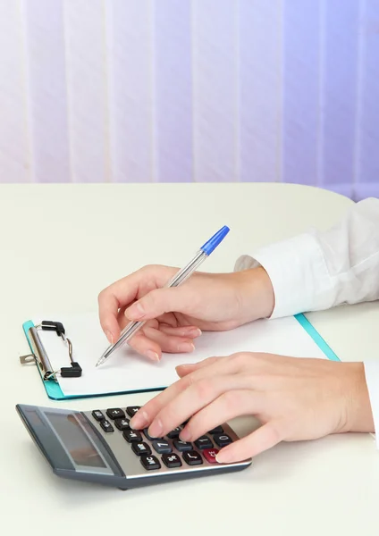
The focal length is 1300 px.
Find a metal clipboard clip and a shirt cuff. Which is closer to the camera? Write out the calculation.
Metal clipboard clip: pixel (44, 356), depth ≈ 108.4 cm
Shirt cuff: pixel (293, 274), depth ≈ 122.2 cm
Comparison: 108.4 < 122.2
Closer: metal clipboard clip
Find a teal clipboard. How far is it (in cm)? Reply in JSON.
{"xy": [57, 391], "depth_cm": 103.5}
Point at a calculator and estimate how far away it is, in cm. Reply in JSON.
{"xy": [122, 447], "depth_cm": 93.0}
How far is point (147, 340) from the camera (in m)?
1.104
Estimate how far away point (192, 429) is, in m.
0.943
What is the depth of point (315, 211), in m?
1.486
